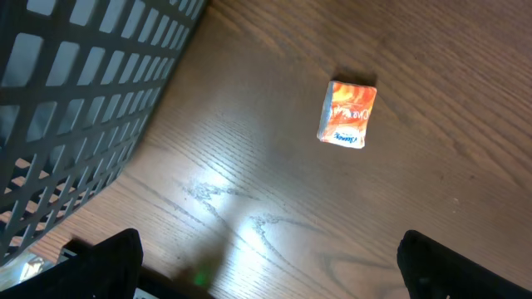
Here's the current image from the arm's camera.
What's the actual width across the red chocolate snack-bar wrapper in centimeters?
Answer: 5.6
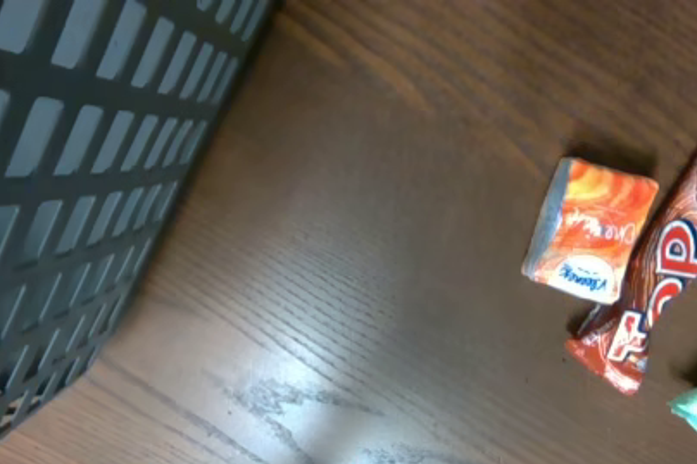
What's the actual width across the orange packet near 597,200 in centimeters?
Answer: 5.4
